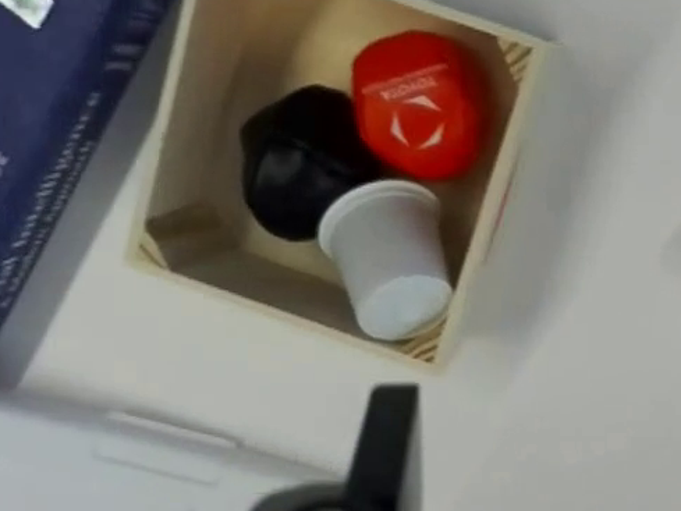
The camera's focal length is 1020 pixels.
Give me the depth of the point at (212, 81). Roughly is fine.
Its depth is about 42 centimetres.
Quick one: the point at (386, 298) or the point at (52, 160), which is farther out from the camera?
The point at (52, 160) is more distant.
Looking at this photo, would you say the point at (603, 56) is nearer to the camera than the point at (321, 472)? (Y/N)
Y
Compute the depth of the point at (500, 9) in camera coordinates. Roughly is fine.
It's about 41 centimetres away.
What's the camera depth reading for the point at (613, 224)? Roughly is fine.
I'd say 42 centimetres.
